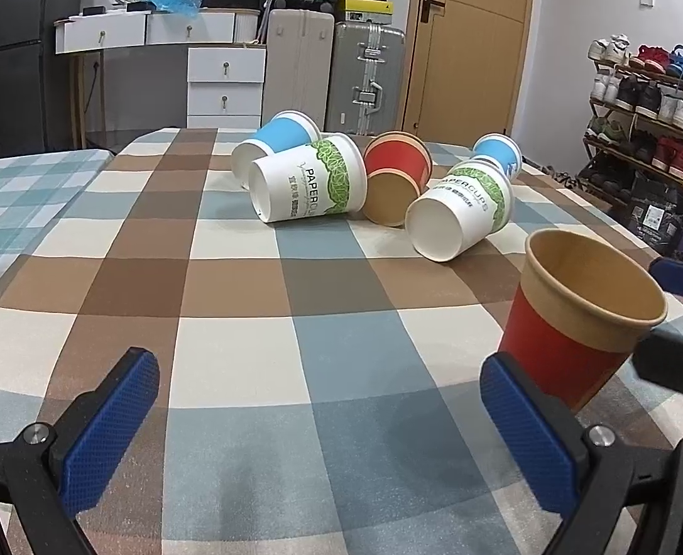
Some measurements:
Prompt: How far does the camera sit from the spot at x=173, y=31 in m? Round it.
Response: Roughly 1.38 m.

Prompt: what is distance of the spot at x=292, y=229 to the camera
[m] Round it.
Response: Estimated at 0.35 m.

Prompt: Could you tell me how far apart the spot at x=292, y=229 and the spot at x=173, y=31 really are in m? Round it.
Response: Approximately 1.65 m.

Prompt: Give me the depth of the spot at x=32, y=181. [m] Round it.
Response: It's roughly 0.59 m from the lens.

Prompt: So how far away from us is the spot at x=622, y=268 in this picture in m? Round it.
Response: Roughly 0.16 m.

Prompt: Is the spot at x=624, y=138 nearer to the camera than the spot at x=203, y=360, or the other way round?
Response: The spot at x=203, y=360 is closest.

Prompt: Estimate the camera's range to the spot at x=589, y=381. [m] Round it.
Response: That's 0.12 m.

